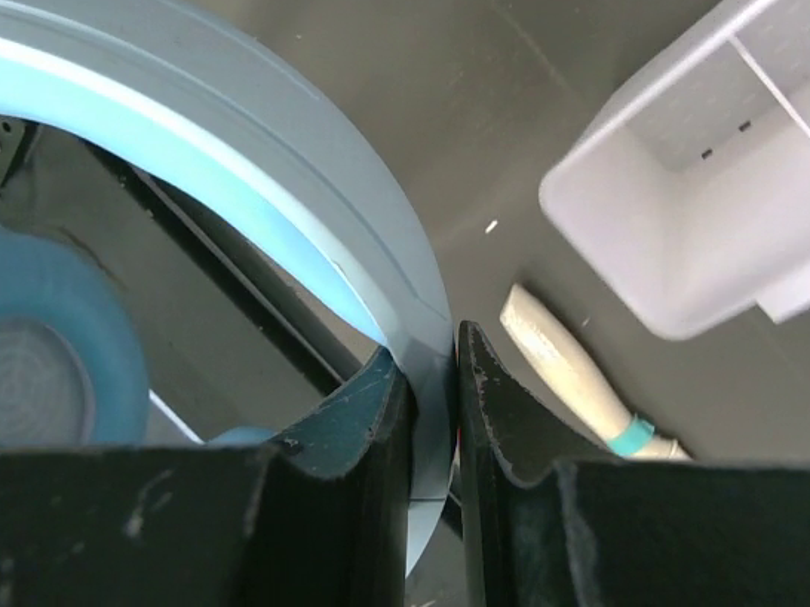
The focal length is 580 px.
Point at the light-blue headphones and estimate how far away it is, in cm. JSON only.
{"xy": [260, 117], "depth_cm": 9.6}
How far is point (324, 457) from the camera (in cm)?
6.9
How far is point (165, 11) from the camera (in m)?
0.10
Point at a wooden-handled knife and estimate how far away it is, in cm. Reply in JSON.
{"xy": [571, 370], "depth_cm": 26.8}
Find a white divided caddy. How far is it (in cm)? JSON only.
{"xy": [751, 162], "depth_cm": 18.3}
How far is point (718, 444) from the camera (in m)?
0.27
